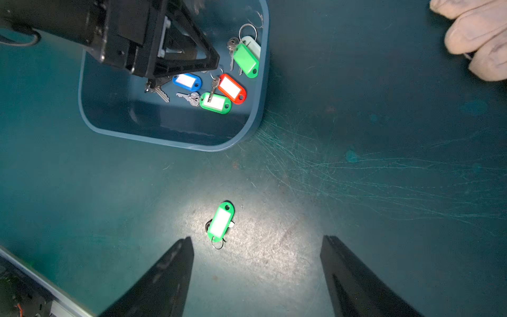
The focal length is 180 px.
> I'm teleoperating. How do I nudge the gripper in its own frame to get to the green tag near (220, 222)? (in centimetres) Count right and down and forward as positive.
-4.7, 9.3, 10.8
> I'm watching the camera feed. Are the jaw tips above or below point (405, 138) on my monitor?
below
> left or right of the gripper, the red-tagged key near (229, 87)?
left
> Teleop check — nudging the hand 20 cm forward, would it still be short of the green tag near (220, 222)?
nope
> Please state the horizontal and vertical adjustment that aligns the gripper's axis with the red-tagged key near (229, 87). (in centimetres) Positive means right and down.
-3.7, -5.4
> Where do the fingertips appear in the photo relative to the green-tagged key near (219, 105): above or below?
below
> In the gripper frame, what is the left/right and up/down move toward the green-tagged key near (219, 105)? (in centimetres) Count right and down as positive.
-5.2, -3.4
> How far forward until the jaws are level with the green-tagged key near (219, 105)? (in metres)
0.183
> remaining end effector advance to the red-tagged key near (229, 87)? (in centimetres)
18.9
